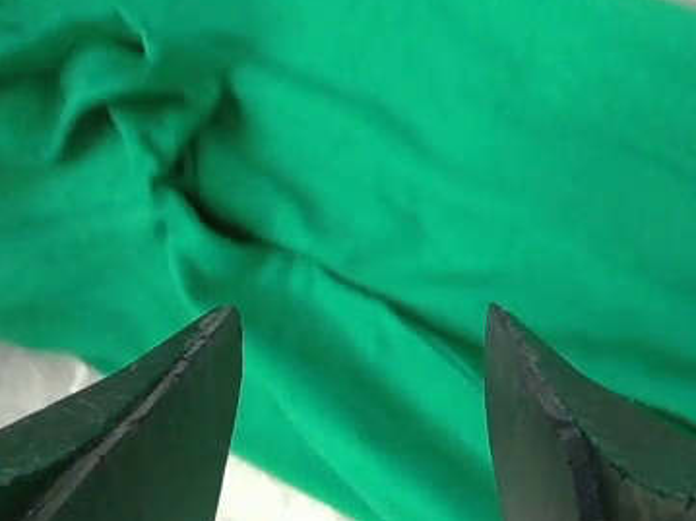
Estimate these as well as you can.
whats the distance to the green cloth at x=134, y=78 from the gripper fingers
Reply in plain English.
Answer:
Right now, the green cloth at x=134, y=78 is 131 mm from the gripper tips.
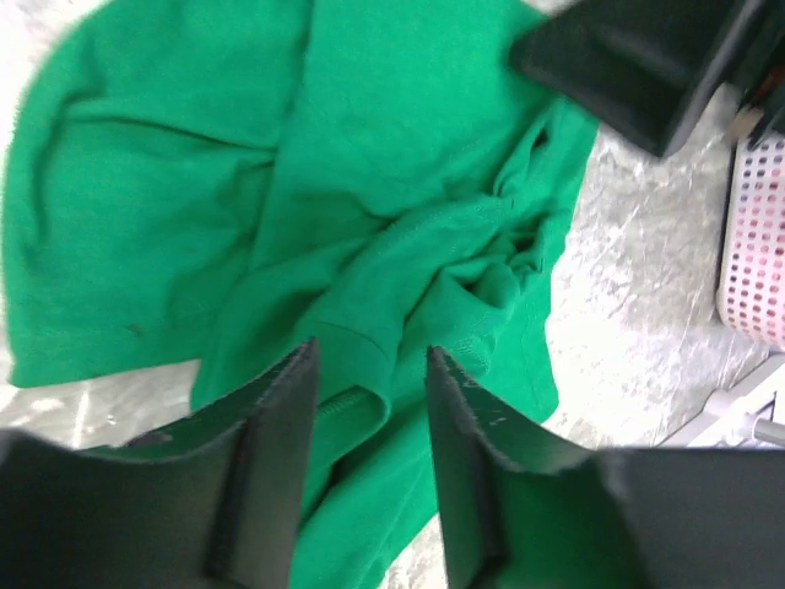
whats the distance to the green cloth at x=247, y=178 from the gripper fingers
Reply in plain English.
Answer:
Right now, the green cloth at x=247, y=178 is 99 mm from the gripper tips.
